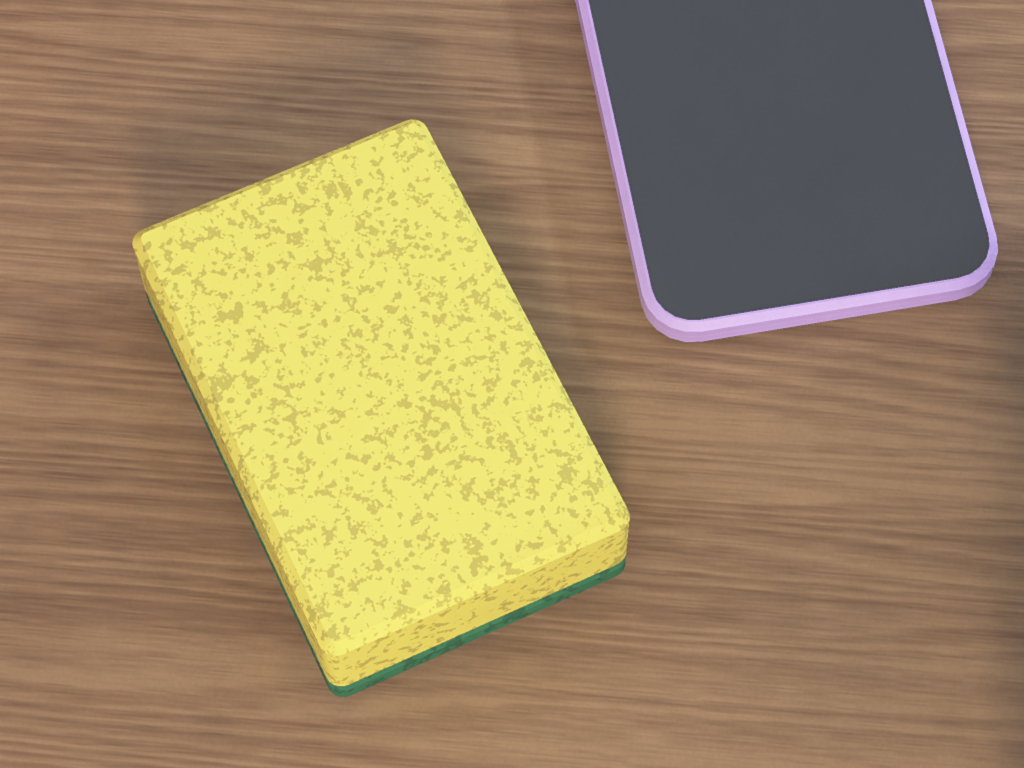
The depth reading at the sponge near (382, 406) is 56.0 centimetres.
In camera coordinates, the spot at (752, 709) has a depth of 56.4 centimetres.
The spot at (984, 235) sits 59.8 centimetres from the camera.
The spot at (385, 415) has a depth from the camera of 55.9 centimetres.
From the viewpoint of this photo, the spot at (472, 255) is 57.4 centimetres away.
